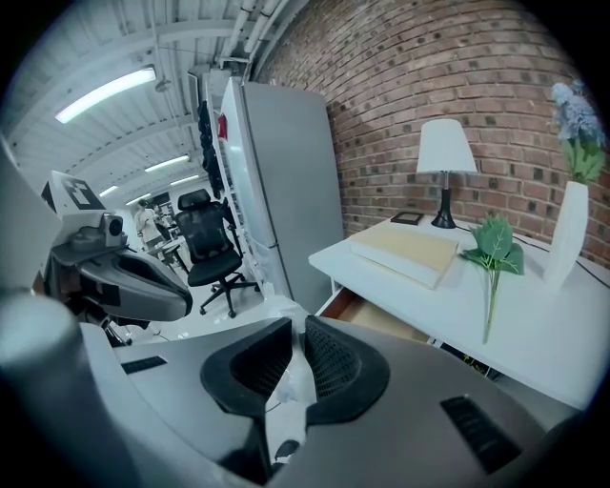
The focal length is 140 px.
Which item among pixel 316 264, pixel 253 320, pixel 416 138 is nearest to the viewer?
pixel 316 264

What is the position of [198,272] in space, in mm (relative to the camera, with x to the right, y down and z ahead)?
(-940, 240, 1125)

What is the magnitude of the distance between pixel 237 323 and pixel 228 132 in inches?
54.68

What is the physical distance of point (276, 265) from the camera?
0.769 metres

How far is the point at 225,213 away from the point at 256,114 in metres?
0.818

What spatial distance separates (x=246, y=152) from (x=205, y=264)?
1195 millimetres

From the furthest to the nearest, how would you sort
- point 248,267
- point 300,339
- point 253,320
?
point 248,267 > point 253,320 > point 300,339

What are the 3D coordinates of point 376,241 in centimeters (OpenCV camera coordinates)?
(17.7, -0.9, 32.6)

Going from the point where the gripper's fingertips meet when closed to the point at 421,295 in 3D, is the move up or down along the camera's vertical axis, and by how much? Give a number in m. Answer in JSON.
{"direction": "down", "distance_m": 0.034}

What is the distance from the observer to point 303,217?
2.563 feet

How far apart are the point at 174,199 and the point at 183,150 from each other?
177.7cm

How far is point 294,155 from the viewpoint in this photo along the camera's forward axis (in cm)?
66.0

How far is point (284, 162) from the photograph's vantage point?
2.111 feet

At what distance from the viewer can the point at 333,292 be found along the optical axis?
0.459 metres

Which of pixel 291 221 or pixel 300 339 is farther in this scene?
pixel 291 221

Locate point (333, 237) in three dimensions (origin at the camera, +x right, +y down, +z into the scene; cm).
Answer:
(19.8, -5.1, 94.6)

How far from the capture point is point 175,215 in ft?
3.835

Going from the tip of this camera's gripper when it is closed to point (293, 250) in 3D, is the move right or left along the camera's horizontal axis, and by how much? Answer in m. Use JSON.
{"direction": "left", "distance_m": 0.050}

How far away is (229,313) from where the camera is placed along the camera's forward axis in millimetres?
1180

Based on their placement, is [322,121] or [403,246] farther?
[322,121]

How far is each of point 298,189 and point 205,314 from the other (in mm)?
1486

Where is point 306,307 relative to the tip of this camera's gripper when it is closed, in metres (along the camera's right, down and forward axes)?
(0.029, 0.381, 0.860)

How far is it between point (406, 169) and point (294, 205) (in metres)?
0.585

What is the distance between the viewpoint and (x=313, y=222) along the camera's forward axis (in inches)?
32.49

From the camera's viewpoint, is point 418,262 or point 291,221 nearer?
point 418,262

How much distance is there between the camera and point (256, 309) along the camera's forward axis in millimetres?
1248

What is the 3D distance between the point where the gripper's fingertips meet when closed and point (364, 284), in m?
0.207
